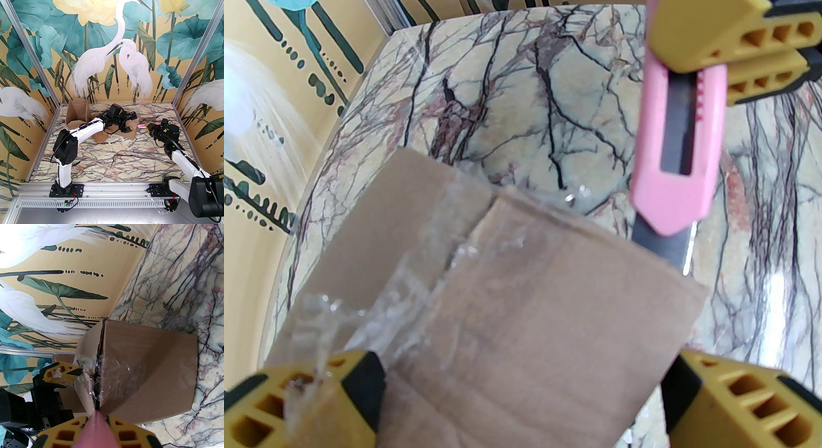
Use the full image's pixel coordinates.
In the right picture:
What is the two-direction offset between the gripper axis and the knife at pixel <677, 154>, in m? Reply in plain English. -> Shift it 0.050m to the right and 0.053m up.
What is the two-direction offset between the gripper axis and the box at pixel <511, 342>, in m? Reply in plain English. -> Shift it 0.002m to the right and 0.009m up.
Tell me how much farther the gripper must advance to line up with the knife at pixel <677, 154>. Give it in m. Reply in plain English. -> Approximately 0.024m.
